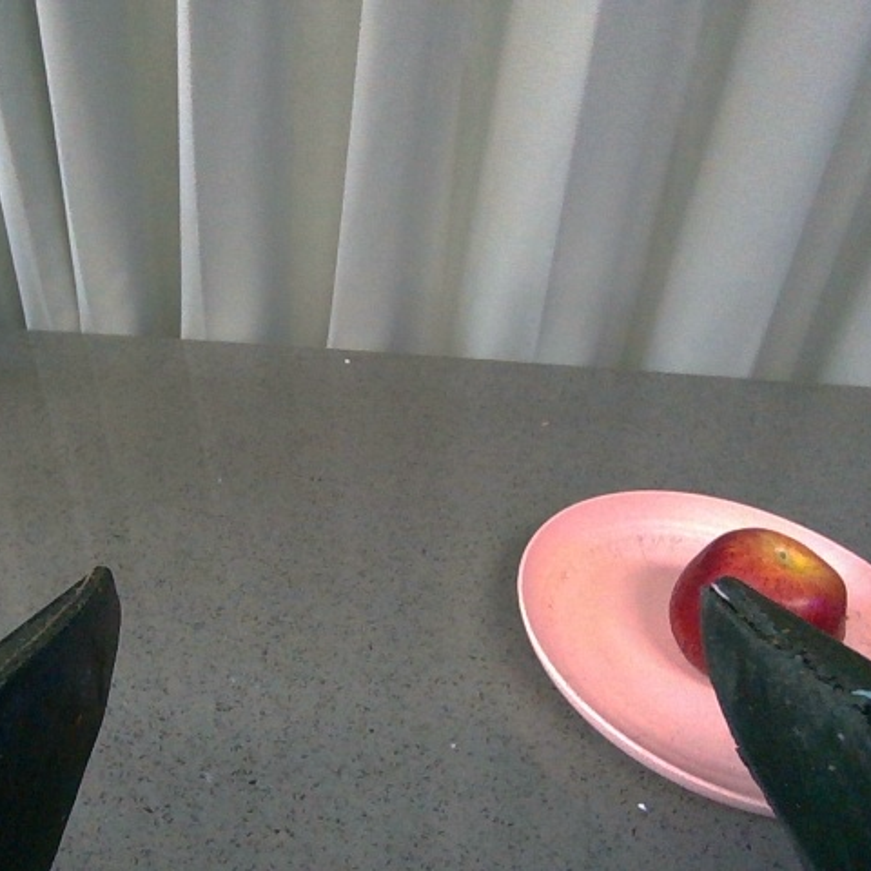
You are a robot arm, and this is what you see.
<question>Am I, at my fingertips, closer than 78 centimeters to the plate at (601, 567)? Answer yes or no.</question>
<answer>yes</answer>
<question>how far sideways is the apple from the tool tip</question>
<answer>About 20.9 centimeters right, I think.</answer>
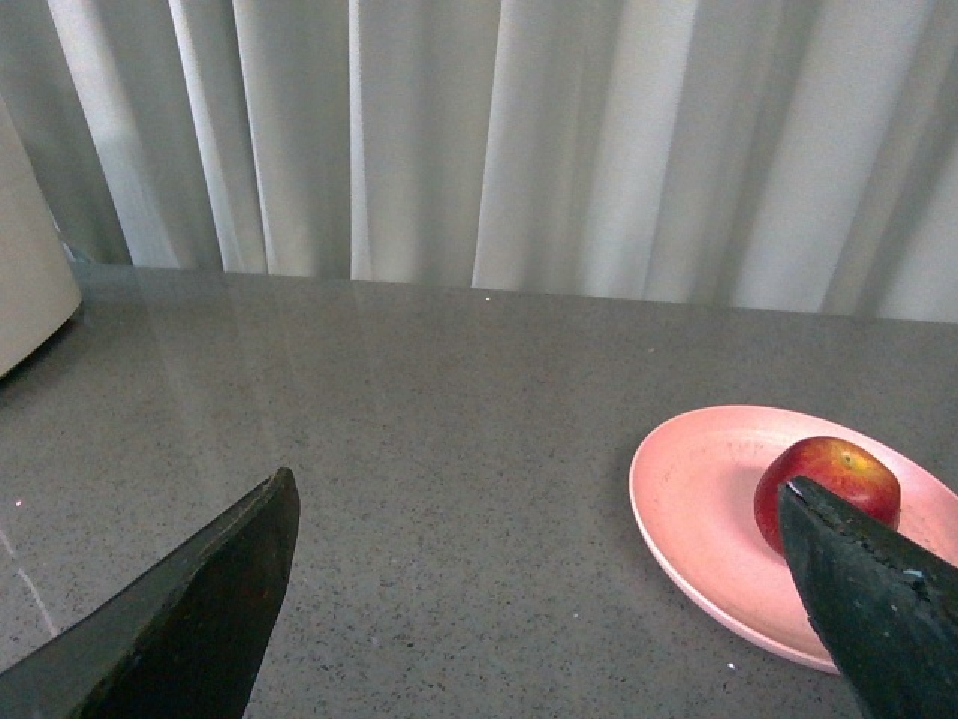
<question>Am I, at my fingertips, closer than 19 centimeters to the apple? Answer yes or no.</question>
<answer>no</answer>
<question>how far sideways is the plate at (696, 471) from the tool tip</question>
<answer>About 16.1 centimeters right, I think.</answer>
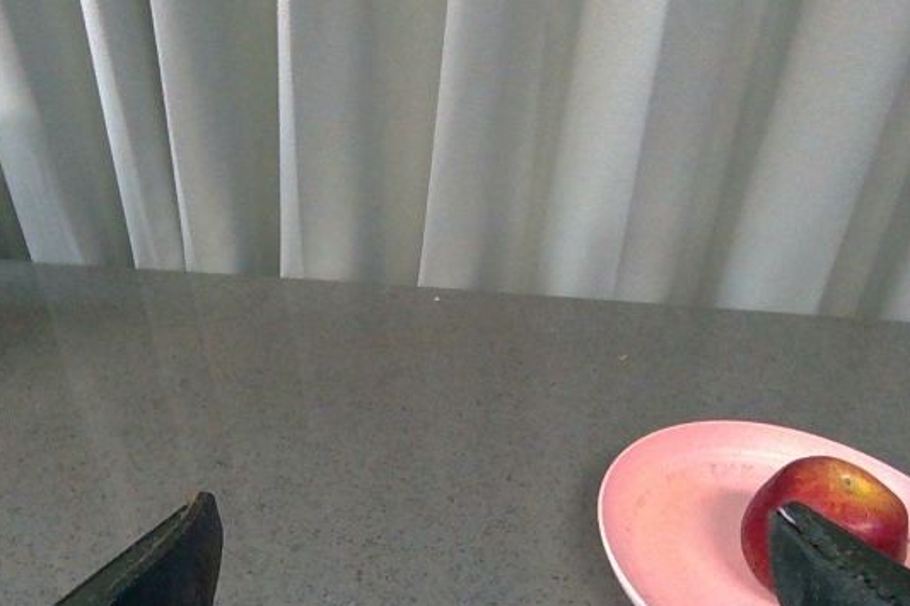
<question>Am I, at my fingertips, closer than 20 centimeters to the plate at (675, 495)? Answer yes or no.</question>
<answer>no</answer>
<question>how far sideways is the apple from the tool tip</question>
<answer>About 20.8 centimeters right, I think.</answer>
